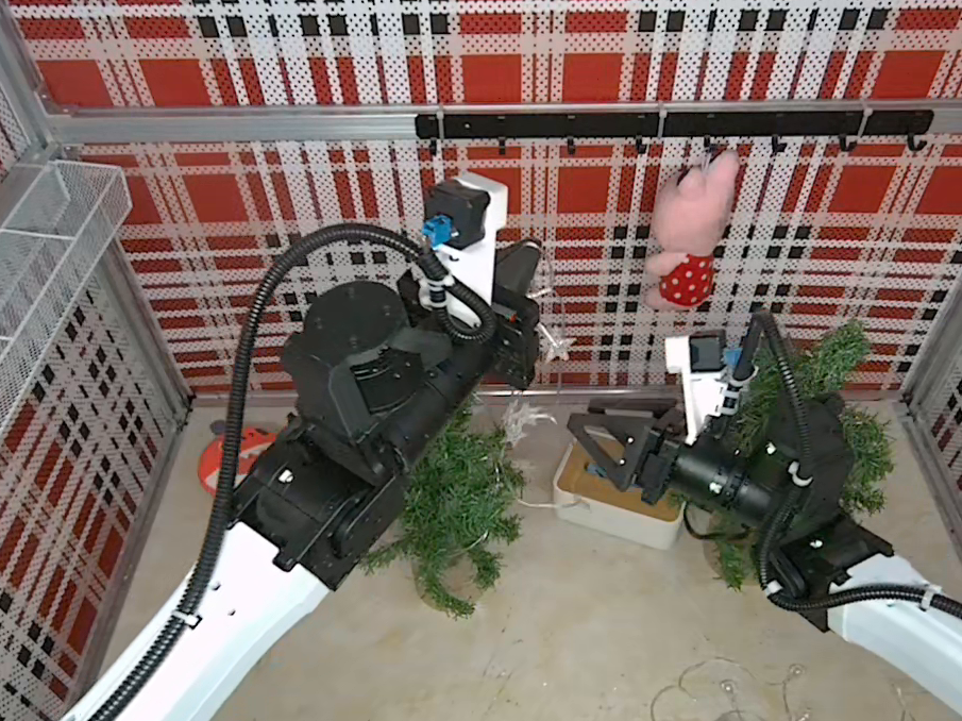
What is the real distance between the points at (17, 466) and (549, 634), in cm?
64.7
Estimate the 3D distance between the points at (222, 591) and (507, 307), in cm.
24.5
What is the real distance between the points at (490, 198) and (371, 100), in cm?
55.0
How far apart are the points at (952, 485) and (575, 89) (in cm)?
80.1
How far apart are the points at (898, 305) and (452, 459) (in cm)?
78.4
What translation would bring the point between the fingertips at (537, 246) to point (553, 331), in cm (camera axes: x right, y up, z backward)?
1.5, -5.2, -6.1
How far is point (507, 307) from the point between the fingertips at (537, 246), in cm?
9.7
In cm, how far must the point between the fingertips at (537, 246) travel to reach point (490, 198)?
12.0
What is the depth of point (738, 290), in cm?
115.3
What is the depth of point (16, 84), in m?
0.861
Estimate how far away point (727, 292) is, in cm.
116.0
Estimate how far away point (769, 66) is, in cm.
88.6
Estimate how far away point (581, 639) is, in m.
0.967
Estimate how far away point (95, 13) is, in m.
0.834
